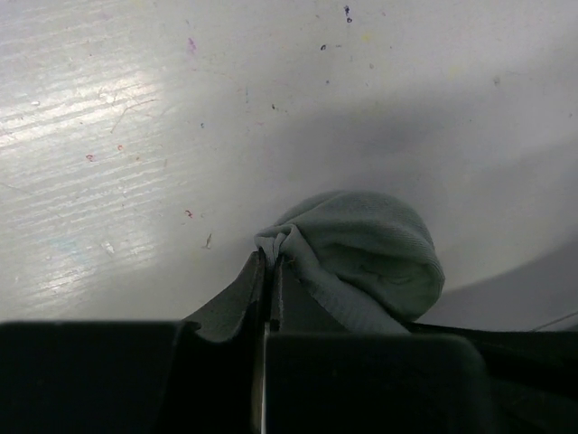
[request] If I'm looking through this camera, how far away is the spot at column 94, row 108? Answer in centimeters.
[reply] 13.3 centimeters
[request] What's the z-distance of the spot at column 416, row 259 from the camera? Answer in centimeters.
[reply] 15.4 centimeters
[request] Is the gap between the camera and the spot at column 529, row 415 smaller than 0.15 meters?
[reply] yes
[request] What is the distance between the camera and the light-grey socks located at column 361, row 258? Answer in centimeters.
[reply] 15.4 centimeters
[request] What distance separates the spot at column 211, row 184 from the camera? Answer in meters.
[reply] 0.148 meters
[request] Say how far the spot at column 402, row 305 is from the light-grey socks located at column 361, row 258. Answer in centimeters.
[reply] 3.2 centimeters
